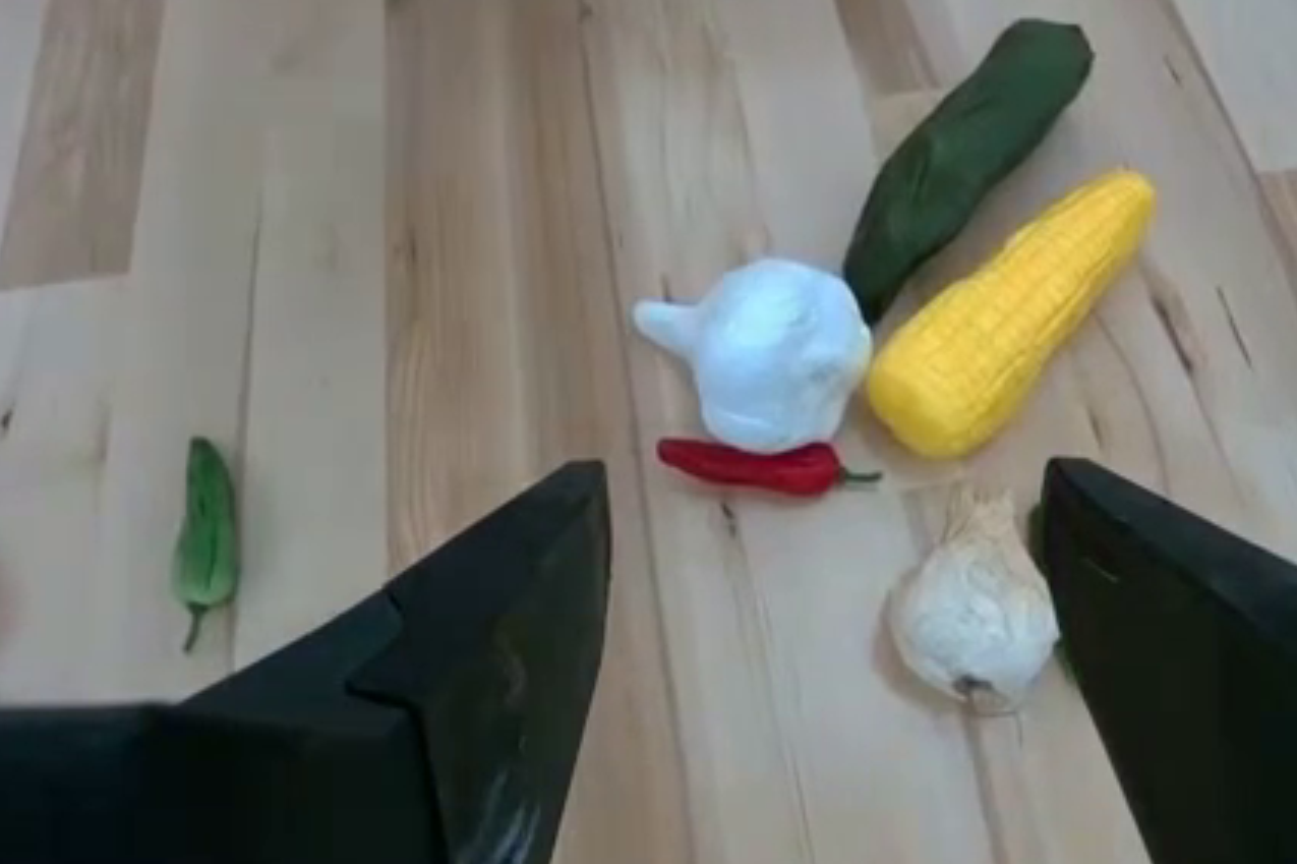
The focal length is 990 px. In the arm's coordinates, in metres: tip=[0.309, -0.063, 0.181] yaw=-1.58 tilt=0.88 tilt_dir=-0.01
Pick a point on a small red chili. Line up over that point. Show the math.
Small red chili: at (801, 471)
Spot straight below the gripper: (778, 744)
Offset right in the picture ≈ 0.007 m
Offset up in the picture ≈ 0.072 m
Picture right, in the arm's axes = (cos(yaw), sin(yaw)) = (cos(-1.58), sin(-1.58)) = (-0.009, -1.000)
Picture up, in the arm's axes = (-sin(yaw), cos(yaw)) = (1.000, -0.009)
Move = offset right × picture right + offset up × picture up = 0.007 × (-0.009, -1.000) + 0.072 × (1.000, -0.009) = (0.072, -0.008) m
New position = tip + move = (0.309, -0.063) + (0.072, -0.008) = (0.381, -0.071) m
Length of the move = √(0.072² + (-0.008)²) = 0.072 m
Lined up before the move (within 0.02 m)? 0.072 ≥ 0.02, so no
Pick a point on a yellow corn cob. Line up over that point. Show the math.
Yellow corn cob: at (956, 367)
Spot straight below the gripper: (778, 744)
Offset right in the picture ≈ 0.051 m
Offset up in the picture ≈ 0.094 m
Picture right, in the arm's axes = (cos(yaw), sin(yaw)) = (cos(-1.58), sin(-1.58)) = (-0.009, -1.000)
Picture up, in the arm's axes = (-sin(yaw), cos(yaw)) = (1.000, -0.009)
Move = offset right × picture right + offset up × picture up = 0.051 × (-0.009, -1.000) + 0.094 × (1.000, -0.009) = (0.094, -0.052) m
New position = tip + move = (0.309, -0.063) + (0.094, -0.052) = (0.403, -0.115) m
Length of the move = √(0.094² + (-0.052)²) = 0.107 m
Lined up before the move (within 0.02 m)? 0.107 ≥ 0.02, so no
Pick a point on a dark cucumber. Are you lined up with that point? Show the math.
Dark cucumber: at (990, 120)
Spot straight below the gripper: (778, 744)
Offset right in the picture ≈ 0.071 m
Offset up in the picture ≈ 0.186 m
Picture right, in the arm's axes = (cos(yaw), sin(yaw)) = (cos(-1.58), sin(-1.58)) = (-0.009, -1.000)
Picture up, in the arm's axes = (-sin(yaw), cos(yaw)) = (1.000, -0.009)
Move = offset right × picture right + offset up × picture up = 0.071 × (-0.009, -1.000) + 0.186 × (1.000, -0.009) = (0.185, -0.073) m
New position = tip + move = (0.309, -0.063) + (0.185, -0.073) = (0.494, -0.136) m
Length of the move = √(0.185² + (-0.073)²) = 0.199 m
Lined up (within 0.02 m)? 0.199 ≥ 0.02, so no
